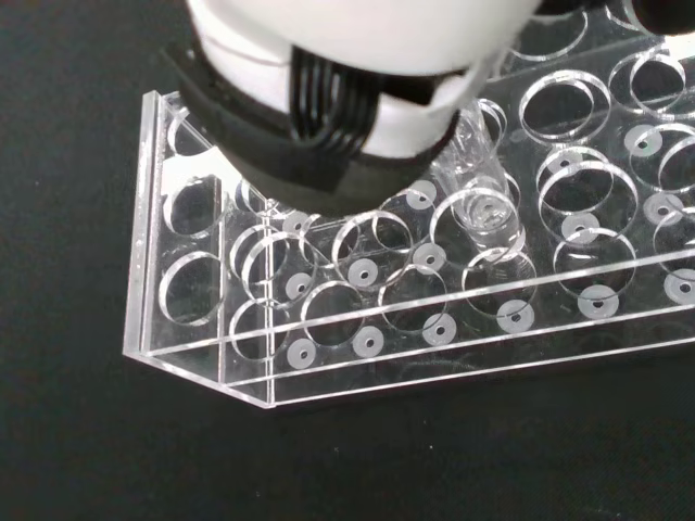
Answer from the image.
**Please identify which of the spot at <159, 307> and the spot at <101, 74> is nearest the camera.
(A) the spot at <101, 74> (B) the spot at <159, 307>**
B

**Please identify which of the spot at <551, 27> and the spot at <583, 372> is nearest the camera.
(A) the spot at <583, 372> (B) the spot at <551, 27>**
A

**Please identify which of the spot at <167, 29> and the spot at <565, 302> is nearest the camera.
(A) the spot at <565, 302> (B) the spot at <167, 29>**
A

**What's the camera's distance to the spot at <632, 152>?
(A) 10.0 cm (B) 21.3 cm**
B

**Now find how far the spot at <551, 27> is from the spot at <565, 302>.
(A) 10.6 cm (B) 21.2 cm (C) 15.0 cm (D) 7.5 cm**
A

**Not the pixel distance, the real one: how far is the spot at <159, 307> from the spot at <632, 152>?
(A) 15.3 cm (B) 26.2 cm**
A

